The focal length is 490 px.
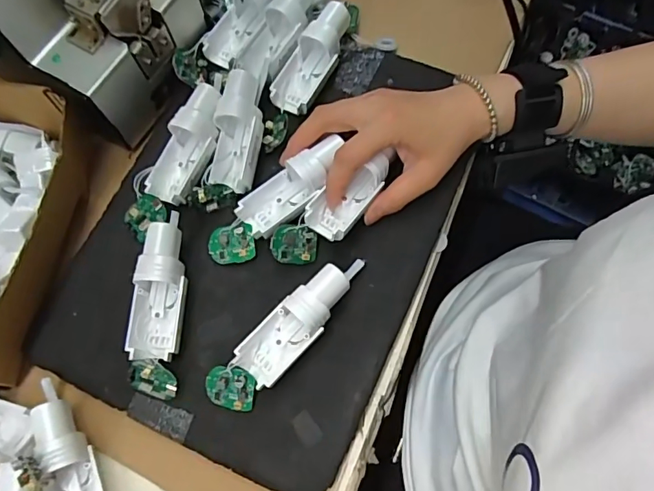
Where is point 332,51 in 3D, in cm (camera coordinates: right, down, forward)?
(0.4, -15.5, 39.4)

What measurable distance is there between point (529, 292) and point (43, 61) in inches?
15.32

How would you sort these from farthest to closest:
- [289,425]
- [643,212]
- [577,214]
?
[577,214] > [289,425] > [643,212]

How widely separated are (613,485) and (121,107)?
0.38 metres

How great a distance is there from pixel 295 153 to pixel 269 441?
7.92 inches

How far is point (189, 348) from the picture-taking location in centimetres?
35.0

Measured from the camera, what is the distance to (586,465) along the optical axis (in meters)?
0.21

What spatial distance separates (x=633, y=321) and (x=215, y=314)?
0.26m

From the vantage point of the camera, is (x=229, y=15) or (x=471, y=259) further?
(x=471, y=259)

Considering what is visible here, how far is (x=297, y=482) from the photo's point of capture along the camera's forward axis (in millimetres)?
322

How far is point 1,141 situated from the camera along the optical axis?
1.299ft

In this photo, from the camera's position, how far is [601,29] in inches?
32.04

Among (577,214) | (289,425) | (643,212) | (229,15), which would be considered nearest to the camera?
(643,212)

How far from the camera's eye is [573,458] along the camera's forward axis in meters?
0.21

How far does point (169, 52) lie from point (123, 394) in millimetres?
263

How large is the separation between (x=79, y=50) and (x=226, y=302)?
0.21m

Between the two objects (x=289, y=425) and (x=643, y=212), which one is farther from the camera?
(x=289, y=425)

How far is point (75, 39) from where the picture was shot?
1.171 feet

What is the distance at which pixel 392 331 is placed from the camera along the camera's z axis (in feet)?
1.15

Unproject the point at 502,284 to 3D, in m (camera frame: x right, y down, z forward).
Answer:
(0.147, 0.032, 0.413)

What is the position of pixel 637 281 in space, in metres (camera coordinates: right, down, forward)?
(0.149, 0.017, 0.235)

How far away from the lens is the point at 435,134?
13.48 inches

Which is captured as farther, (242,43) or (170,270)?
(242,43)
